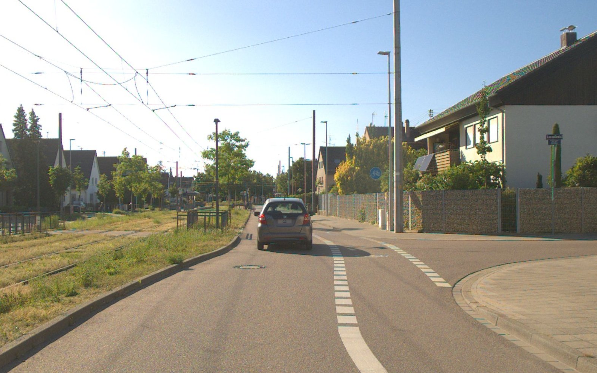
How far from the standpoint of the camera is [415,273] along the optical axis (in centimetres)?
1268

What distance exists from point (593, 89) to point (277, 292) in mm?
26095

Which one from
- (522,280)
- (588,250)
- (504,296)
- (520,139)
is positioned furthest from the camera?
(520,139)

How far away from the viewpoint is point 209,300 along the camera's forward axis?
9.18 meters

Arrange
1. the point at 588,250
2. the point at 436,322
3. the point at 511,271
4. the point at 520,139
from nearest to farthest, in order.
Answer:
the point at 436,322
the point at 511,271
the point at 588,250
the point at 520,139

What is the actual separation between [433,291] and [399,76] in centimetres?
2041

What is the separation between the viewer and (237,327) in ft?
23.9

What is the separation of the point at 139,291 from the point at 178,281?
4.58ft

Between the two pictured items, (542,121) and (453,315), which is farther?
(542,121)

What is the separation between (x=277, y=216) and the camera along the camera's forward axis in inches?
681

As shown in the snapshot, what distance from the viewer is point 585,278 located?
11406 millimetres

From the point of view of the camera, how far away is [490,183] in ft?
96.8

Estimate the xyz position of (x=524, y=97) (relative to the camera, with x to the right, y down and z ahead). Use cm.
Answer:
(1113, -415, 3029)

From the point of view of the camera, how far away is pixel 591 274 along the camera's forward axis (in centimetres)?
1195

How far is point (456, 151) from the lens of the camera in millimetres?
42904

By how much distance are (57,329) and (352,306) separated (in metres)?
4.13

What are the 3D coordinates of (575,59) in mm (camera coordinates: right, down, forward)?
(13444, -5877, 30019)

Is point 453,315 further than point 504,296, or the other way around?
point 504,296

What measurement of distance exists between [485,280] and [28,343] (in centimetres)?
850

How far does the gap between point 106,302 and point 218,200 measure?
16629mm

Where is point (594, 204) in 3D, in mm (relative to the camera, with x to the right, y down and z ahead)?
(12174, 709, 25367)

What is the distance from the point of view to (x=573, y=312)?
7951mm

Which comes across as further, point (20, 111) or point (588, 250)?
point (20, 111)
